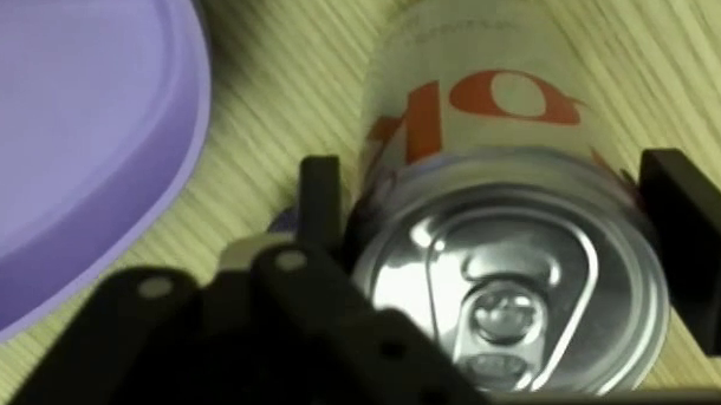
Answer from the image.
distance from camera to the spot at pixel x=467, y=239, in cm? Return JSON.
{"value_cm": 14.3}

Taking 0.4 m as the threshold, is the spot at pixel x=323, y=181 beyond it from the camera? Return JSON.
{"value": false}

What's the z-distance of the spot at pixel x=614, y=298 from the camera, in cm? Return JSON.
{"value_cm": 14.7}

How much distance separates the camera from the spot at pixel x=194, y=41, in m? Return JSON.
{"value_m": 0.216}

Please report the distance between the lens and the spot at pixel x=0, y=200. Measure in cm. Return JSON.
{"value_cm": 27.3}

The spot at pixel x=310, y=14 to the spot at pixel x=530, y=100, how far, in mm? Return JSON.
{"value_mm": 93}

